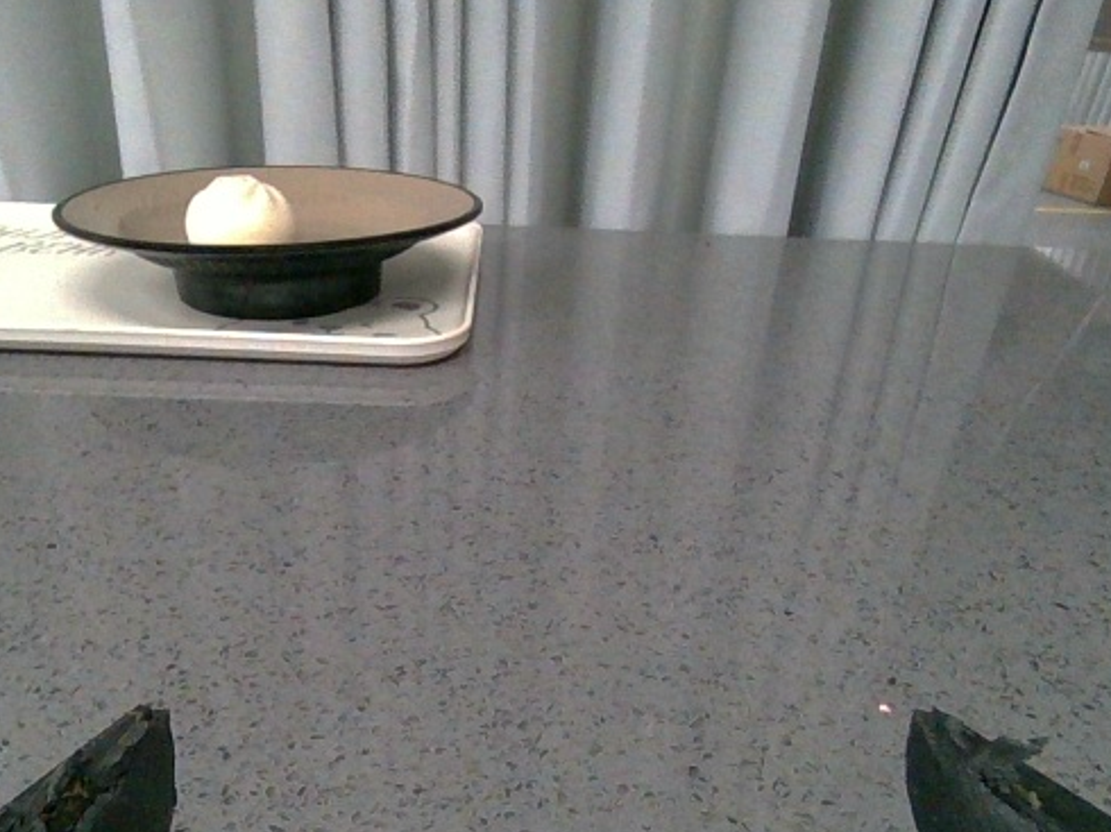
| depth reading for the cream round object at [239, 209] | 461 mm |
